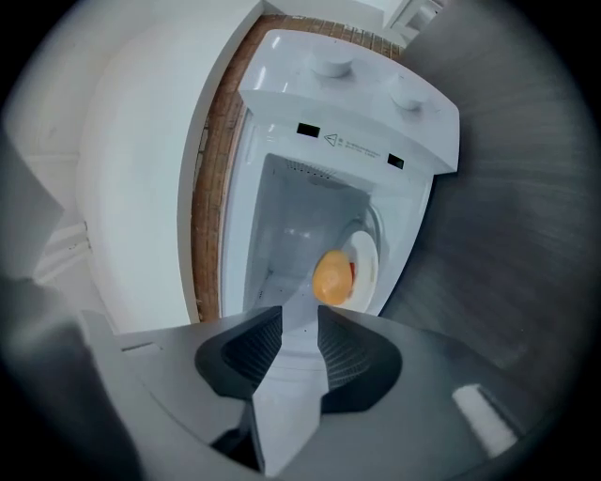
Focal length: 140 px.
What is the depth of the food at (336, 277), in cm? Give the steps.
Physical size ≈ 6.6 cm
Opposite edges: (312, 274), (353, 280)
Size in the image = √((353 - 312)² + (280 - 274)²) = 41 px
Depth = focal length × physical size / size in the image = 140 × 6.6 / 41 = 22.5 cm
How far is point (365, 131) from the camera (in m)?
0.121
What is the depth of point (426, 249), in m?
0.157
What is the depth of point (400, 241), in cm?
16.5
